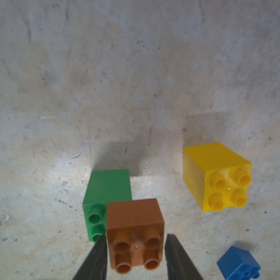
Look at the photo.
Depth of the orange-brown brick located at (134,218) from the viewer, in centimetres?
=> 8.8
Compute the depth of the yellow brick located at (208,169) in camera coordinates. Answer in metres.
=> 0.102
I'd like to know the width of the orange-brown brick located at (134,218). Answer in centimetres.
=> 3.0
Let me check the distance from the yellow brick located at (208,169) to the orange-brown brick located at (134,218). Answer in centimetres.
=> 5.5
